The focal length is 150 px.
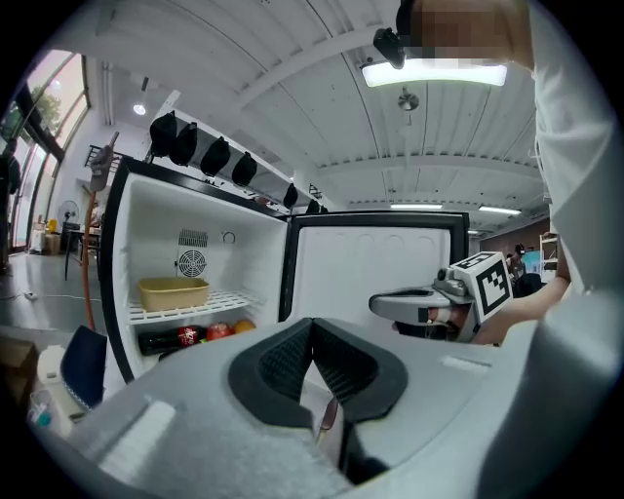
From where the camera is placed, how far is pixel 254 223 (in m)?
0.449

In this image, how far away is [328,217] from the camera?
36.0 cm

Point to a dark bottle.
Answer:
[165, 339]

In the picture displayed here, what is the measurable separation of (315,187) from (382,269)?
3.173 metres

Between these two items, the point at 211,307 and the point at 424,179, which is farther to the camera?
the point at 424,179

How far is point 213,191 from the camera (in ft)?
0.788

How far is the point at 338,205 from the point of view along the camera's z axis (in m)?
4.055

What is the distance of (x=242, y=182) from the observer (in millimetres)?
978

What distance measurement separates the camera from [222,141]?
745 mm

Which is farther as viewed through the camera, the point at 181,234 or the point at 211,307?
the point at 181,234

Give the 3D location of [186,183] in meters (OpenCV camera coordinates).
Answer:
(-0.216, -0.110, 0.196)

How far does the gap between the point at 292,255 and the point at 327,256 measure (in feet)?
0.329

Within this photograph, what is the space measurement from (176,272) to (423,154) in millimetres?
3246

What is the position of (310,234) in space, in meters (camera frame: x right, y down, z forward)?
(-0.004, -0.035, 0.389)

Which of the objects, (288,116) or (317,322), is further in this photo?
(288,116)

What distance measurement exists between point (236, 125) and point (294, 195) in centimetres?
141.7

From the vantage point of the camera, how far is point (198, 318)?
377 mm

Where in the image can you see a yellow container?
(174,291)

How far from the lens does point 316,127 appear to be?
6.007 feet
